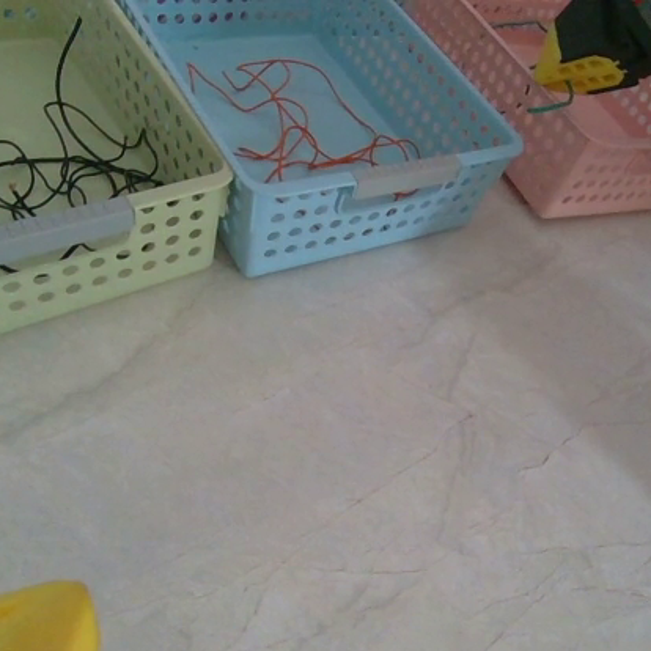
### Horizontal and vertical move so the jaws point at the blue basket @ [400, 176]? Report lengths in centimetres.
Right 1.5 cm; up 1.9 cm

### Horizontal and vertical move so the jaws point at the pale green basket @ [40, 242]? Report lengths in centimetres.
Left 15.6 cm; up 0.4 cm

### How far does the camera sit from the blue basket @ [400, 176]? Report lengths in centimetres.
37.0 cm

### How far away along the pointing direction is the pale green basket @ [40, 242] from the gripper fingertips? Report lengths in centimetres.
21.7 cm

